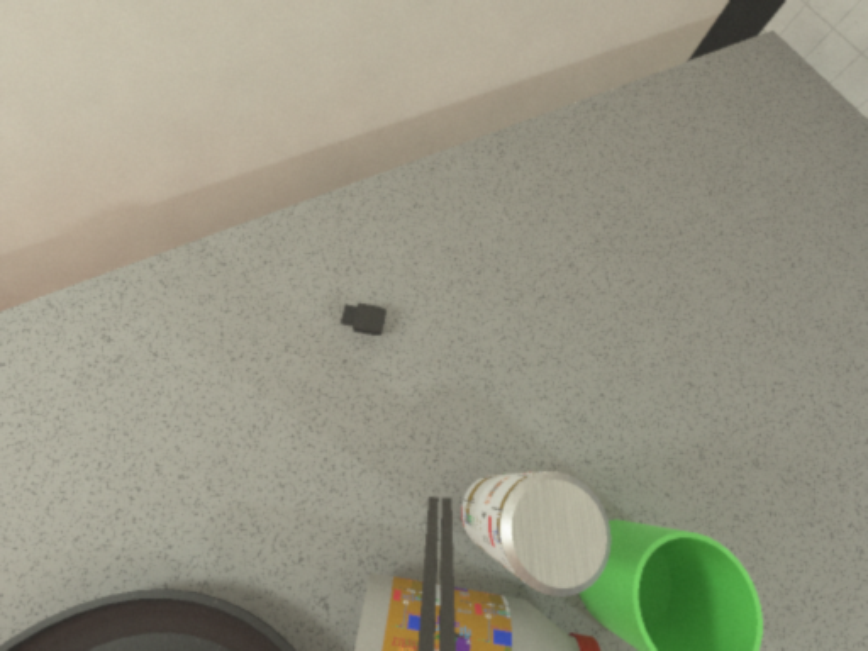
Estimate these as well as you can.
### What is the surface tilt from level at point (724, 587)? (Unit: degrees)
90°

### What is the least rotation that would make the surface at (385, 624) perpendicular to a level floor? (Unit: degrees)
70°

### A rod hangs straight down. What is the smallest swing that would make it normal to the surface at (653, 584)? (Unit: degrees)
0°

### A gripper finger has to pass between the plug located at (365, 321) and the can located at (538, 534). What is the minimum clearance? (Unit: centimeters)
14.0 centimeters

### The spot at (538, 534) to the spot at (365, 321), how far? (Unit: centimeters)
21.4 centimeters

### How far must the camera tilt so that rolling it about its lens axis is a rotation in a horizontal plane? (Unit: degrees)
21°

